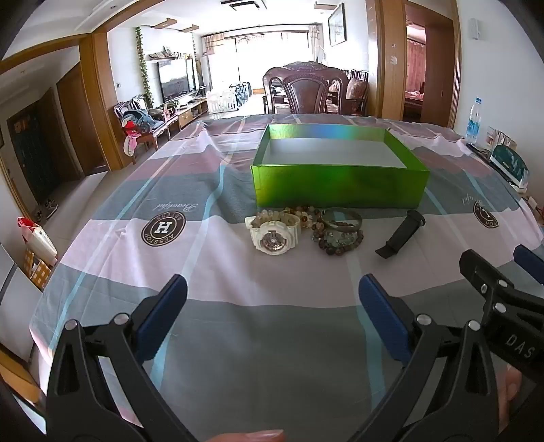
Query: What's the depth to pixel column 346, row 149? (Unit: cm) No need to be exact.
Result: Close to 44 cm.
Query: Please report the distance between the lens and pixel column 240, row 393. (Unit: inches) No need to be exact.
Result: Looks like 5 in.
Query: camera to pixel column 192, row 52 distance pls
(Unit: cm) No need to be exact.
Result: 390 cm, roughly.
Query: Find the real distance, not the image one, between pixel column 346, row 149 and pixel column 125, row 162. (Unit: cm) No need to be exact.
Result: My estimate is 333 cm.
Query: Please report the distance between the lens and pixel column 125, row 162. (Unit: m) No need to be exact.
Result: Roughly 2.58 m.
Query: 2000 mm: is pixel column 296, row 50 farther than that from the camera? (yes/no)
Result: Yes.
